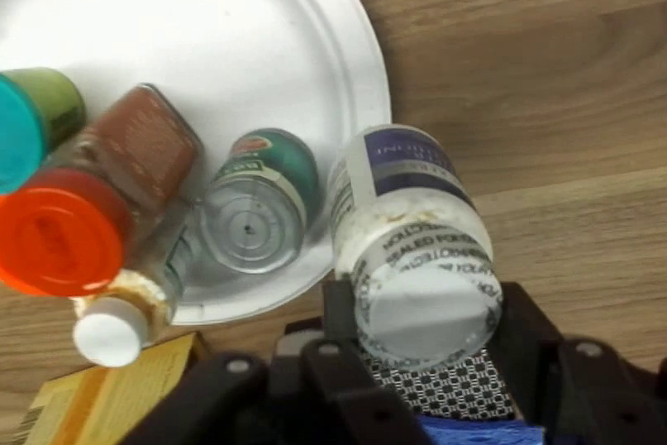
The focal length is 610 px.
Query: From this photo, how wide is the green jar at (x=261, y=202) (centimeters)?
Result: About 4.4 centimeters, judging by the image.
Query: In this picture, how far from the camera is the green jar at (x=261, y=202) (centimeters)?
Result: I'd say 24.2 centimeters.
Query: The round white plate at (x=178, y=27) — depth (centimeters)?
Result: That's 27.1 centimeters.
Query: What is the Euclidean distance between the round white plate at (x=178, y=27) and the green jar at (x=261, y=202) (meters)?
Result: I get 0.094 meters.
